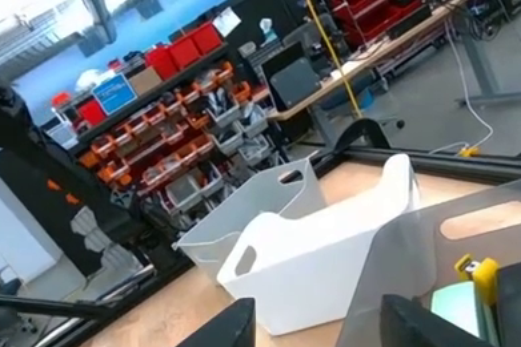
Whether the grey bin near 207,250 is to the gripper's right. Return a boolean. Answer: false
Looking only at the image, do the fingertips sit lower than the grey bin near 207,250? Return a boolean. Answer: true
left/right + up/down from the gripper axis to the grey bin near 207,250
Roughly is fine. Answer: 10 centimeters left, 15 centimeters down
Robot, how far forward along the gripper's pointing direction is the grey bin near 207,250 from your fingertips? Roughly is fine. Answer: about 41 centimeters
